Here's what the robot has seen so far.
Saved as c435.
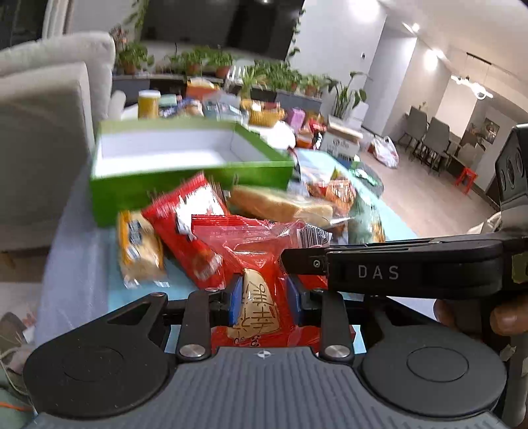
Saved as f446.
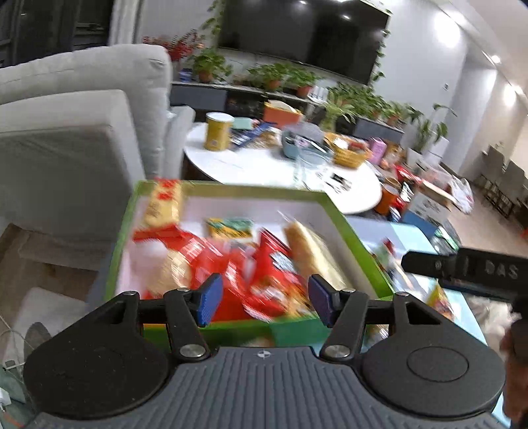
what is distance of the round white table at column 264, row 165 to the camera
0.765 m
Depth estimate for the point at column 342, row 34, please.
1.791 m
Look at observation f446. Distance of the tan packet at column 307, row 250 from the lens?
0.269 m
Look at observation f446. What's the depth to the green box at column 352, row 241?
0.300 m
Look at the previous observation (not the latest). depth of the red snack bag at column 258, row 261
0.162 m
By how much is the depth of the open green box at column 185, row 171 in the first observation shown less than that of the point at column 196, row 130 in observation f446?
0.636 m
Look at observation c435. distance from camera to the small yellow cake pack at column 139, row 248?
0.204 m
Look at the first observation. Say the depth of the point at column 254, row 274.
0.153 m
